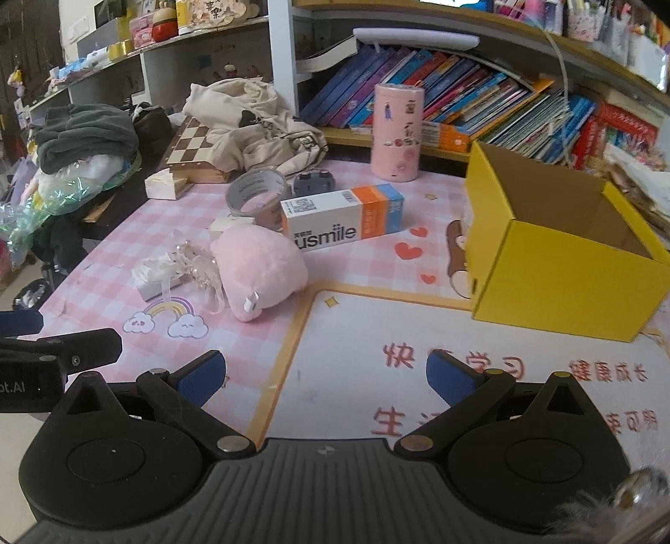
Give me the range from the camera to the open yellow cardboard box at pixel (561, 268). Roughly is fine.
8 inches
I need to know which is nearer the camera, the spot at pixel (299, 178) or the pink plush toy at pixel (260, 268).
The pink plush toy at pixel (260, 268)
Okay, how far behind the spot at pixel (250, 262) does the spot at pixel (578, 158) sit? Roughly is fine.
9 inches
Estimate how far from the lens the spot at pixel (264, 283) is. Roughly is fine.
10 inches
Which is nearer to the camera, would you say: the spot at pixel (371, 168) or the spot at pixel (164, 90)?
The spot at pixel (371, 168)
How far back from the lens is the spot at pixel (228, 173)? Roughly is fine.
21 inches
